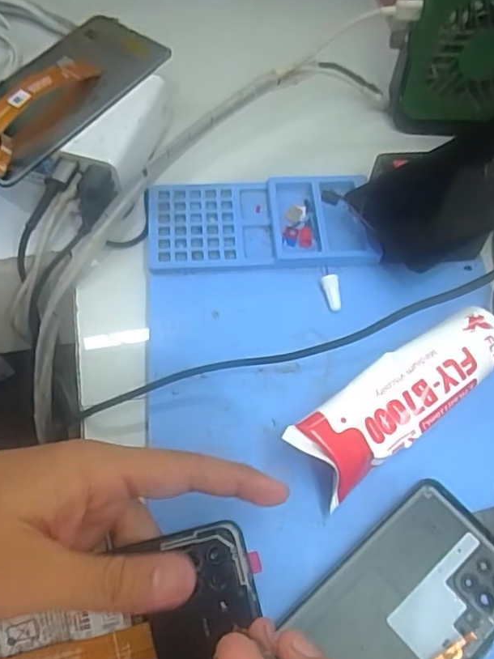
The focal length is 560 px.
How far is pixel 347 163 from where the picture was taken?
0.441 metres

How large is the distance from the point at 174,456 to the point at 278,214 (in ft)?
0.654

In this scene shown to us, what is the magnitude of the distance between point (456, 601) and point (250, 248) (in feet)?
0.782

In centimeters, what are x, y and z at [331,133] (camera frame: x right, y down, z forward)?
(6.7, -15.3, 44.4)

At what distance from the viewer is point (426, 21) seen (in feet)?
1.258

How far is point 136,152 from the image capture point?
0.383 m

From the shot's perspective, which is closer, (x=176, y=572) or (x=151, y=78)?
(x=176, y=572)

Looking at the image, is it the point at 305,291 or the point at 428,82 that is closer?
the point at 305,291

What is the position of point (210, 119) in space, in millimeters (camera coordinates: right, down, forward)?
(-23, -136, 374)

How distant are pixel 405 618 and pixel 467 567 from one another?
0.043 m

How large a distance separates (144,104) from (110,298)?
13.1cm

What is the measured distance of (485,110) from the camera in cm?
42.5

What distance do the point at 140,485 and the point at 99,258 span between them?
0.181 metres

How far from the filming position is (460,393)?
11.80 inches

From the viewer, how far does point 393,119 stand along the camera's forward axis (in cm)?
44.9

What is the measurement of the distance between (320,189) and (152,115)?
0.408 ft

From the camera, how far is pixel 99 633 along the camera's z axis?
0.236 meters

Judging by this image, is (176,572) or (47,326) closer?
(176,572)

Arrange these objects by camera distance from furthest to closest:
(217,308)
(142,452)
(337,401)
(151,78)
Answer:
(151,78) → (217,308) → (337,401) → (142,452)

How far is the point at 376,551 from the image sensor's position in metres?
0.277

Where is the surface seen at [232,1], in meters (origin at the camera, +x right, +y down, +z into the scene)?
(-0.013, -0.318, 0.567)

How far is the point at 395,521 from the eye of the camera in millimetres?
284

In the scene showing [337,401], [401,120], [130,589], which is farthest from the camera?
[401,120]
